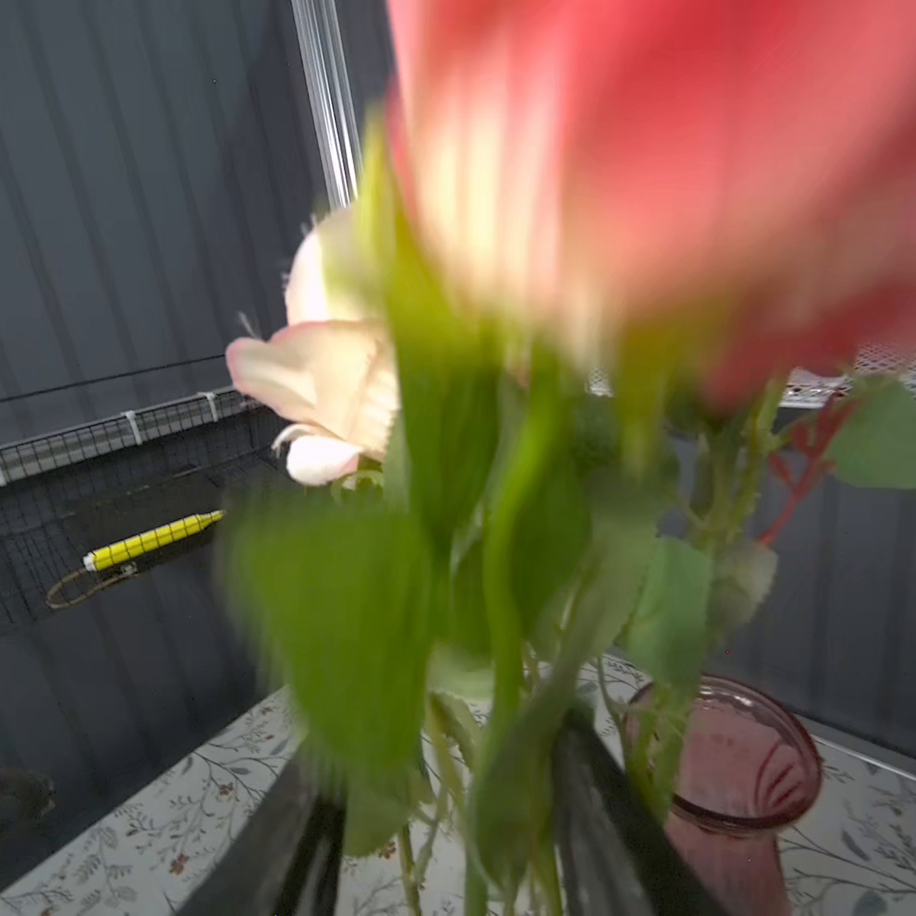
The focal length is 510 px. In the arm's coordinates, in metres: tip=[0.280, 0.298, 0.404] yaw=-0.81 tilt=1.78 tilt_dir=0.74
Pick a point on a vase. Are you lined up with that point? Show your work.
Vase: at (747, 787)
Where the gripper would land if lowered vertically: (464, 856)
Error right in the picture ≈ 0.147 m
Error up in the picture ≈ 0.161 m
Picture right, in the arm's axes = (cos(yaw), sin(yaw)) = (cos(-0.81), sin(-0.81)) = (0.689, -0.724)
Picture up, in the arm's axes = (-sin(yaw), cos(yaw)) = (0.724, 0.689)
Move = error right × picture right + error up × picture up = 0.147 × (0.689, -0.724) + 0.161 × (0.724, 0.689) = (0.218, 0.005) m
Goal = tip + move = (0.280, 0.298) + (0.218, 0.005) = (0.498, 0.303) m
Length of the move = √(0.218² + 0.005²) = 0.218 m
Lined up (within 0.02 m)? 0.218 ≥ 0.02, so no
